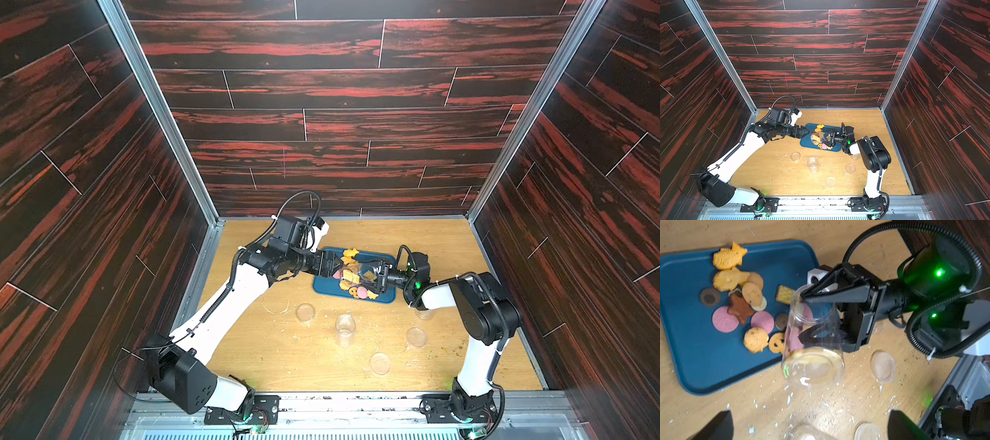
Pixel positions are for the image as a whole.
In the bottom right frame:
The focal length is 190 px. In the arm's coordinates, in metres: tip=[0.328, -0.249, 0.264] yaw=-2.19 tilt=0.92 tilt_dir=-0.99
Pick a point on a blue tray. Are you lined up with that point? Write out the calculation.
Blue tray: at (694, 353)
Spot straight below the gripper: (741, 400)
Offset right in the image ≈ -0.079 m
Offset up in the image ≈ 0.065 m
Image right, in the arm's axes = (cos(yaw), sin(yaw)) = (cos(-2.19), sin(-2.19)) = (-0.580, -0.814)
Image up, in the arm's axes = (-sin(yaw), cos(yaw)) = (0.814, -0.580)
Move = offset right × image right + offset up × image up = -0.079 × (-0.580, -0.814) + 0.065 × (0.814, -0.580) = (0.099, 0.027) m
Target = tip + move = (0.328, -0.249) + (0.099, 0.027) = (0.427, -0.222) m
Length of the move = √(0.099² + 0.027²) = 0.103 m
Lined up (within 0.02 m)? 0.103 ≥ 0.02, so no
